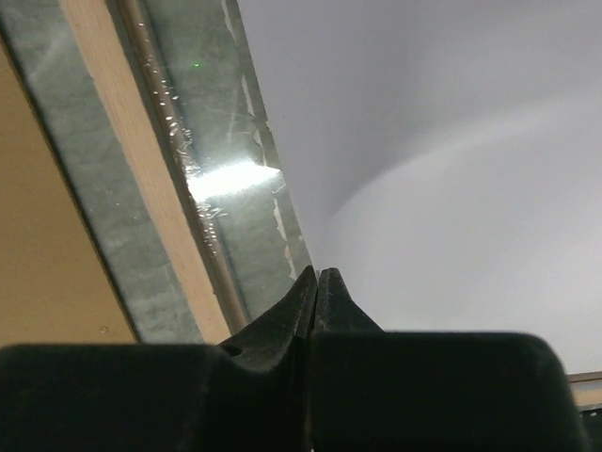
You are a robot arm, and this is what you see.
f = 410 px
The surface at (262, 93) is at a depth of 17 cm.
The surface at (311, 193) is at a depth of 20 cm.
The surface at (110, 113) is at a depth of 18 cm.
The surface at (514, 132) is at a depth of 18 cm.
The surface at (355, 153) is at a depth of 19 cm.
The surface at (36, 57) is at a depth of 17 cm.
